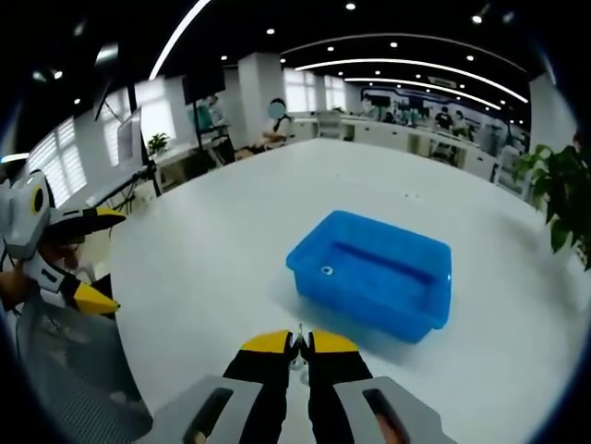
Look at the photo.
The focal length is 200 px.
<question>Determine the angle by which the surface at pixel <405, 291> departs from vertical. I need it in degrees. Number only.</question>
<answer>89</answer>
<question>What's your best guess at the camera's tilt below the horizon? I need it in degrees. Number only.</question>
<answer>33</answer>
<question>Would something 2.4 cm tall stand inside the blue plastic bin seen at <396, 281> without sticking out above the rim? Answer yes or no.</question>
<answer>yes</answer>
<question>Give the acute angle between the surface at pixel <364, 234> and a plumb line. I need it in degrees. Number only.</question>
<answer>9</answer>
